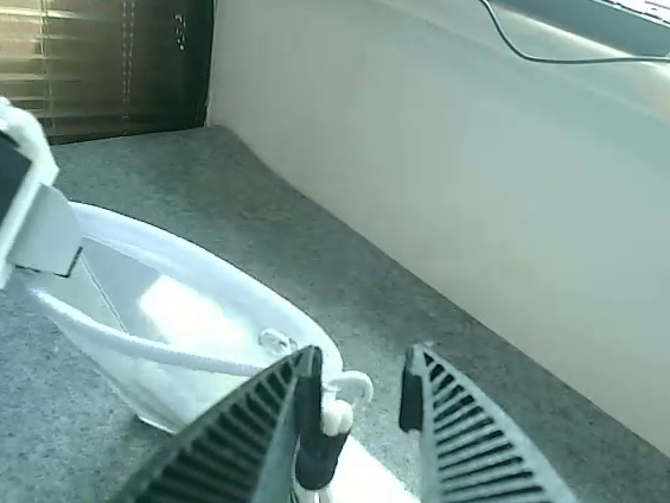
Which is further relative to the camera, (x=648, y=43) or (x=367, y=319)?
(x=367, y=319)

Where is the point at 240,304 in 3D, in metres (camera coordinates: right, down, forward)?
(-0.034, 0.019, 0.194)

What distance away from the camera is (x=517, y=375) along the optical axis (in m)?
0.469

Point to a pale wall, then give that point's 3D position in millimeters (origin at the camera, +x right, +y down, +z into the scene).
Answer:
[478, 177], at (129, -67, 476)

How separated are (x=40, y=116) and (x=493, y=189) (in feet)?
1.730

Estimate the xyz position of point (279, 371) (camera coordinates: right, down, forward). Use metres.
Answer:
(-0.012, 0.026, 0.116)

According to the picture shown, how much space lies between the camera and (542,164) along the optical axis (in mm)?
431

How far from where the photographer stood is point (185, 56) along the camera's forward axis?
0.696 m

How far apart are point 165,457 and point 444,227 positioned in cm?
45.5

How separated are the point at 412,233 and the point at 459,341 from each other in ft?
0.407

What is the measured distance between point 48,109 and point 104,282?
54.0cm

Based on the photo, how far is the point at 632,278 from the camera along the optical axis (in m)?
0.405

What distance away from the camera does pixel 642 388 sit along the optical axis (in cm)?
42.5

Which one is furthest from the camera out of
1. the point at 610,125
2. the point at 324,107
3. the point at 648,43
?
the point at 324,107

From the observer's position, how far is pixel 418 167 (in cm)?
52.0

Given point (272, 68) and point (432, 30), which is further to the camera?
point (272, 68)

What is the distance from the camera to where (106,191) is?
578 mm

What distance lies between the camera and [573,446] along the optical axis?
16.28 inches
